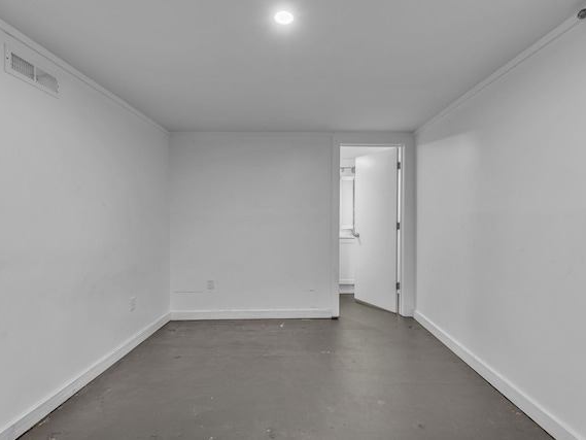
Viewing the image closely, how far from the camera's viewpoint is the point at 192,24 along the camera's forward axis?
5.38 ft

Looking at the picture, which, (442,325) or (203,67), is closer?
(203,67)

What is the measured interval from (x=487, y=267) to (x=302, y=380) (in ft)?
5.34

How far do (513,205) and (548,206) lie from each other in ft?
0.91

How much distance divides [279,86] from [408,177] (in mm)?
2083

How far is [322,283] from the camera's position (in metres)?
3.76

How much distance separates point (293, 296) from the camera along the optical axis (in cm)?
377

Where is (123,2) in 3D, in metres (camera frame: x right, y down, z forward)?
(-0.80, -1.03, 1.49)

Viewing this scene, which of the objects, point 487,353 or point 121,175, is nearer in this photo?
point 487,353

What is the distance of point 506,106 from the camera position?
207 cm

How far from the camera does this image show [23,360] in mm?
1802

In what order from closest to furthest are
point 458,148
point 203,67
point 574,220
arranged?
point 574,220 < point 203,67 < point 458,148

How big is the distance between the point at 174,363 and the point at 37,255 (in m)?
1.35

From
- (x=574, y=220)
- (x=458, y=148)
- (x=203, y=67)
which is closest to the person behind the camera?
(x=574, y=220)

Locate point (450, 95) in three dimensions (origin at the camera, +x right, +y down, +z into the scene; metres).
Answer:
(1.33, -1.05, 2.56)

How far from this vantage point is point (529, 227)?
1.86 metres

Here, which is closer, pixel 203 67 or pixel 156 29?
pixel 156 29

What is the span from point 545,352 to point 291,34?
2.31 metres

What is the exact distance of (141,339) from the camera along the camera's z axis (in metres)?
3.08

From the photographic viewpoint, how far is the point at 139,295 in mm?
3065

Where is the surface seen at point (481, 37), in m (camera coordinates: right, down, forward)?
(1.08, -1.04, 1.73)

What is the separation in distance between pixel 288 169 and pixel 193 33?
7.00 ft

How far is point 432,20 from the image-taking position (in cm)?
158
